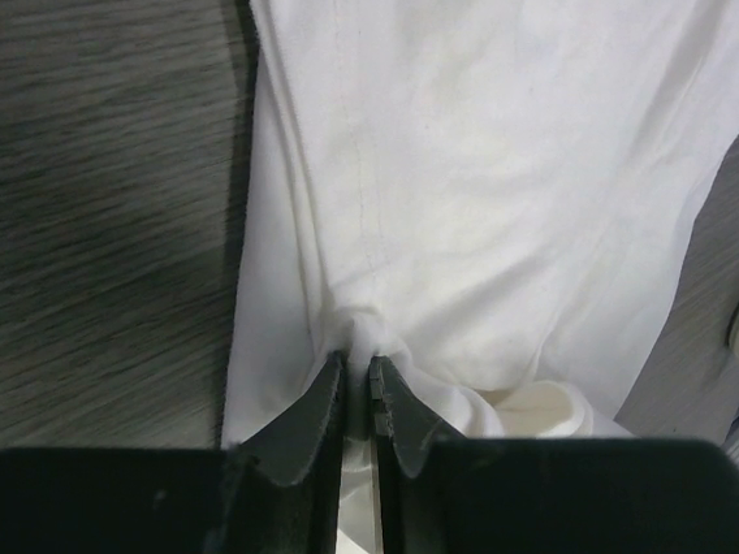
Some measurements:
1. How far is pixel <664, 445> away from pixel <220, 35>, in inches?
4.1 in
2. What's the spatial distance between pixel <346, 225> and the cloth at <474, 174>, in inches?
1.8 in
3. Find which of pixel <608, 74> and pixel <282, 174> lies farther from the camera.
Pixel <608, 74>
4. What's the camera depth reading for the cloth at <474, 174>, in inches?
6.0 in
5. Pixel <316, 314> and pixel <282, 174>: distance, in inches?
1.6 in
